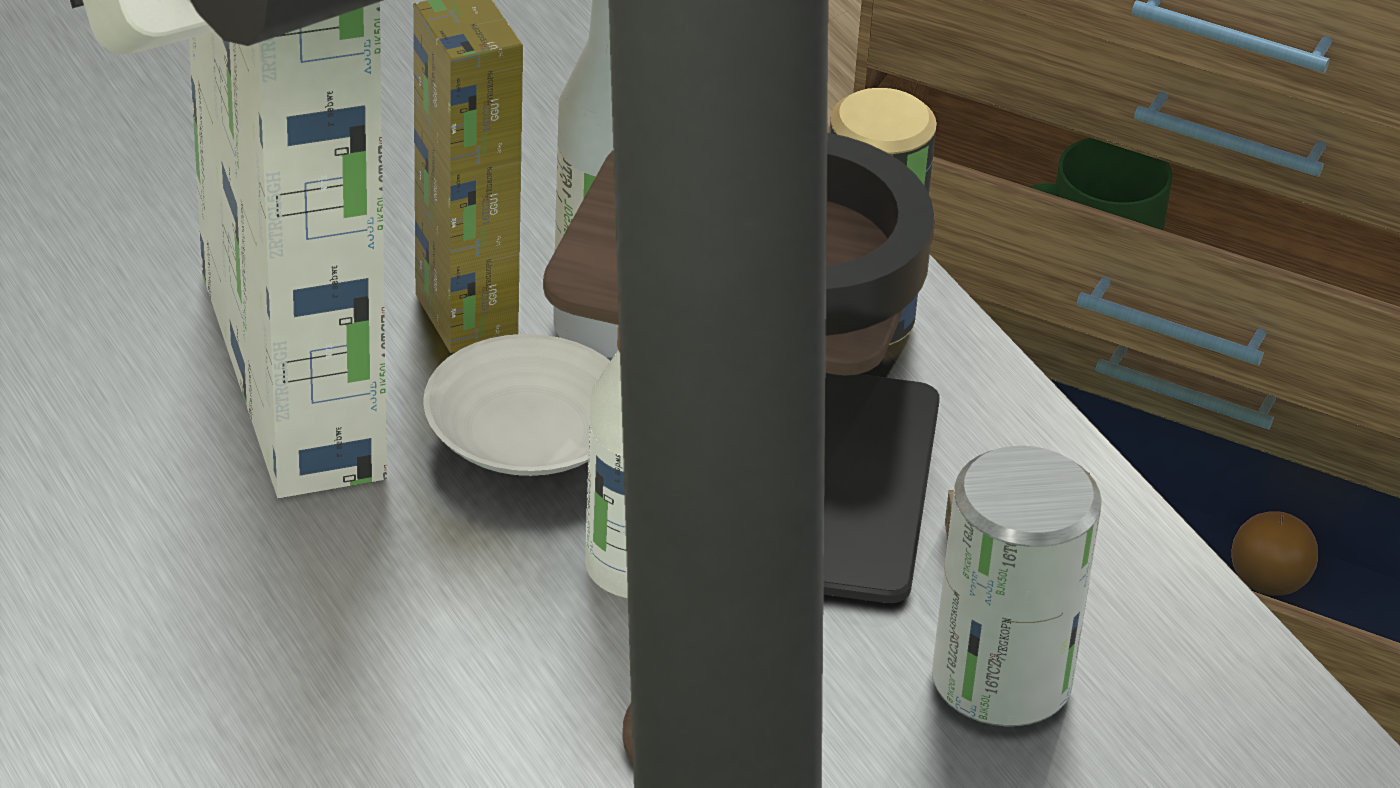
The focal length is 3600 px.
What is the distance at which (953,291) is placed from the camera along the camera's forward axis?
1.91m

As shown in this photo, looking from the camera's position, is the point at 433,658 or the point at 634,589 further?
the point at 433,658

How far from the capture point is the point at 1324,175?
272.6 cm

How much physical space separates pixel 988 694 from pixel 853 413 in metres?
0.22

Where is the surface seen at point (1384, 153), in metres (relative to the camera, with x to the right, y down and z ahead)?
(0.512, -0.180, 2.690)

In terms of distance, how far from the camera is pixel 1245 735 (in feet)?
5.47

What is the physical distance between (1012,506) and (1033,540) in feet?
0.07

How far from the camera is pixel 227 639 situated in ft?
5.53

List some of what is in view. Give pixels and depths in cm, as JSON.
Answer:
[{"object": "box", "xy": [467, 169], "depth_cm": 177.7}]

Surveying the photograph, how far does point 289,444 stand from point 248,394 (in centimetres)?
6.8

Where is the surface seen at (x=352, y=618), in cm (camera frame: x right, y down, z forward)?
(-16.4, 10.6, 169.9)

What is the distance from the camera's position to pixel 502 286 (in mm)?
1835

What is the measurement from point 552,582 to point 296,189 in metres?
0.23

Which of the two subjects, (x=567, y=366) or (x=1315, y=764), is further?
(x=567, y=366)

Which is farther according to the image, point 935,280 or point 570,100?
point 935,280

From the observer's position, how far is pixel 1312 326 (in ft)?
8.90

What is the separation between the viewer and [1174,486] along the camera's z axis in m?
3.03

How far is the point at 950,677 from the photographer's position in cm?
165.8
